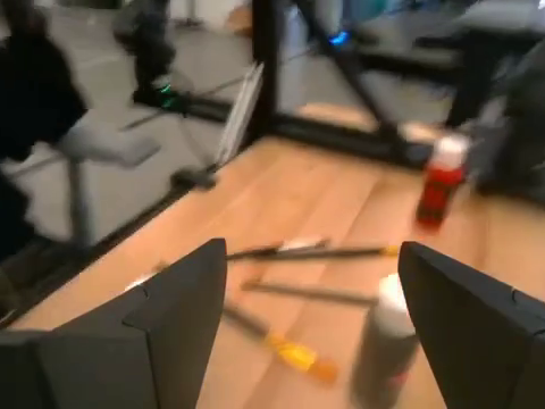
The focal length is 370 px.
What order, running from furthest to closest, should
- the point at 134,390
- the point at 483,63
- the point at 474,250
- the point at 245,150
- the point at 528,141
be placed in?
the point at 483,63 > the point at 245,150 > the point at 528,141 > the point at 474,250 > the point at 134,390

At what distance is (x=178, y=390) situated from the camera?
0.072 metres

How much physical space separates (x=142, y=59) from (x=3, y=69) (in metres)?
0.200

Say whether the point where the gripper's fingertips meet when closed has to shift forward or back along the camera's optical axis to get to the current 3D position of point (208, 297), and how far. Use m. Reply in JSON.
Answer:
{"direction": "back", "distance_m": 0.022}

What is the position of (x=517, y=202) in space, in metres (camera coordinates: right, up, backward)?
(0.304, 0.002, -0.442)

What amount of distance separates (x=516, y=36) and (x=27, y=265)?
2.588 feet

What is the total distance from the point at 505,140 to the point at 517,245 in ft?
0.471

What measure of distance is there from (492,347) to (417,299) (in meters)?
0.028

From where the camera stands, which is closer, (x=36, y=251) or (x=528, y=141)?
(x=36, y=251)

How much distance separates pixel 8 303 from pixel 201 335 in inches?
10.92

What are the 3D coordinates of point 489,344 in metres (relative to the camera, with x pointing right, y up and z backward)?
(0.040, -0.026, -0.066)

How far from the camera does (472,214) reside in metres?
0.422

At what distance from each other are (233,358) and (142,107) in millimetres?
541

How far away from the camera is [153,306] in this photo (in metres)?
0.067

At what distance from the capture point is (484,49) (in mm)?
678

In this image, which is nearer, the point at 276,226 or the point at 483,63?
the point at 276,226

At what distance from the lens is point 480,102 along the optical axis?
71.2 centimetres

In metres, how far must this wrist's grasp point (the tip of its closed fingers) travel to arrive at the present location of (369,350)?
0.128

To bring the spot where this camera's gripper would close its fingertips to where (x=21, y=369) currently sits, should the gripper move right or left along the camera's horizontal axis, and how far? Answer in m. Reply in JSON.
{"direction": "left", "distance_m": 0.038}

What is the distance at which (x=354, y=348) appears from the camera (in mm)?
277

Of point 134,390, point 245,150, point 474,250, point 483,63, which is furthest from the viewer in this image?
point 483,63

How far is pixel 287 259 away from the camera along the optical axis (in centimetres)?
35.7

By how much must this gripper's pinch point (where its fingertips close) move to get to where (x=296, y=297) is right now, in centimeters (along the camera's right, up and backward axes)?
(0.7, -6.1, -21.0)

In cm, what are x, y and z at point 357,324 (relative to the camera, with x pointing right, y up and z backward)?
(6.9, -9.7, -29.5)

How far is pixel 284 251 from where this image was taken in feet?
1.189

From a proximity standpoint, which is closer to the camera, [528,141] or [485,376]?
[485,376]

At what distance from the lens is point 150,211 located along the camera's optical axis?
1.384ft
